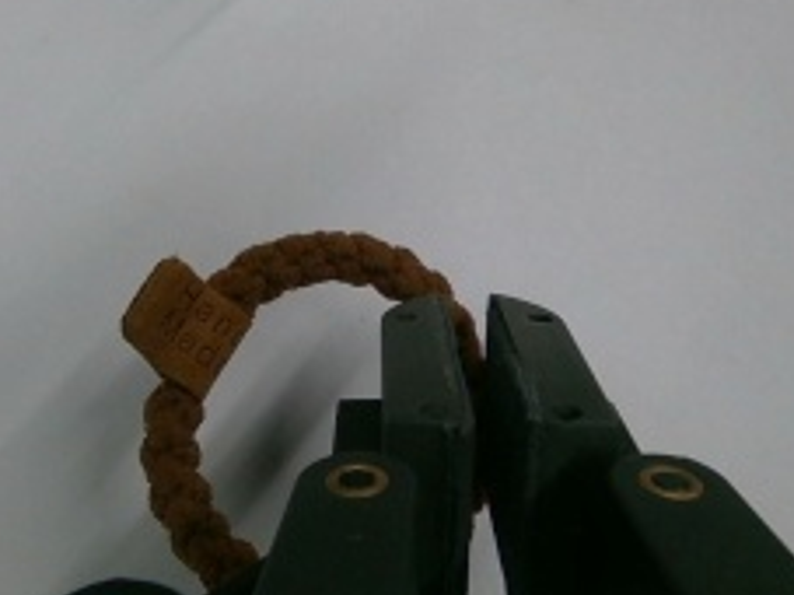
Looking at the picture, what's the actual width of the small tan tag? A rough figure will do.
~14mm
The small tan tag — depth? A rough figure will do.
~95mm
